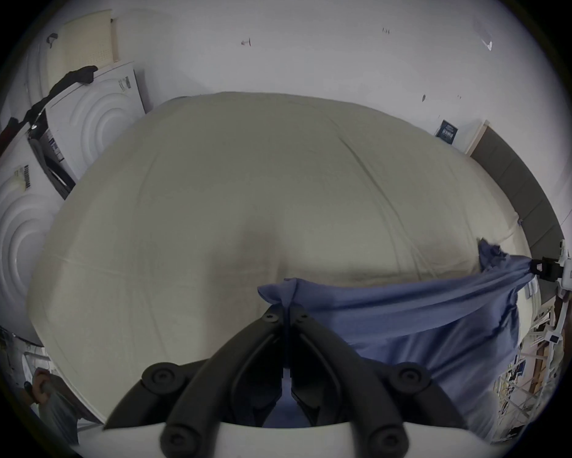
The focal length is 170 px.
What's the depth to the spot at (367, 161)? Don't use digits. thirty-four centimetres
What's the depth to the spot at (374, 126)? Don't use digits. forty-nine centimetres
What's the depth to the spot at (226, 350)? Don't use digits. six centimetres
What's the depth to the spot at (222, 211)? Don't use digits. twenty-four centimetres
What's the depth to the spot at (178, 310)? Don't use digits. sixteen centimetres
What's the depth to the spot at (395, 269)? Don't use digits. twenty-one centimetres
